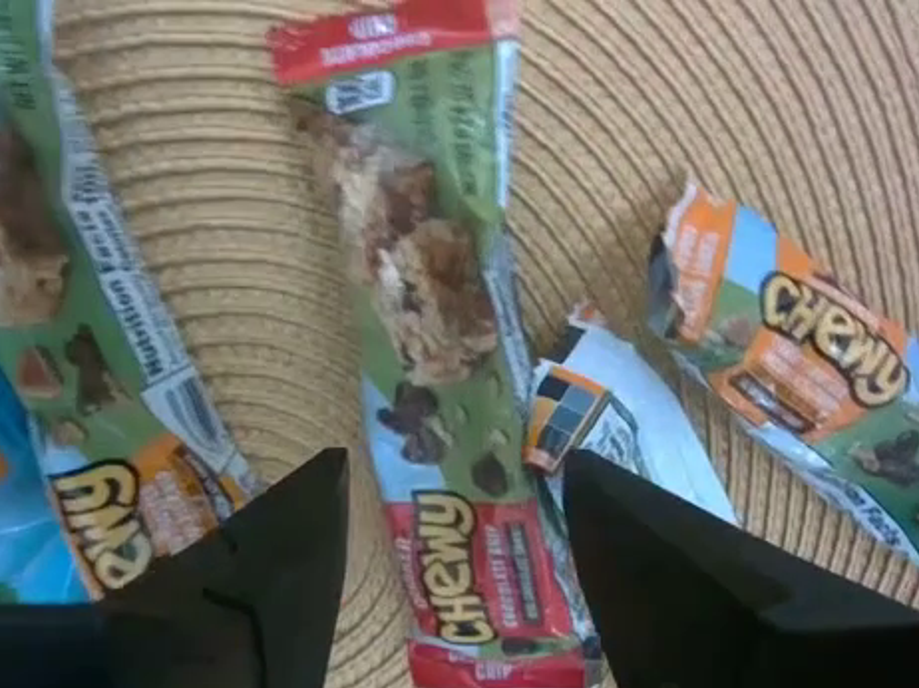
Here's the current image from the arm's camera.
Operator: Asked to hand over the left-hand one of the two as seen in the picture, which would you give, the red-edged Chewy granola bar at <434, 341> or the orange Chewy bar at <810, 378>? Return JSON.
Robot: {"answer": "the red-edged Chewy granola bar"}
Operator: Put a dot at the midpoint of the red-edged Chewy granola bar at <434, 341> and the orange Chewy bar at <810, 378>: is the orange Chewy bar at <810, 378> to the dot's left or right? Return JSON.
Robot: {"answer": "right"}
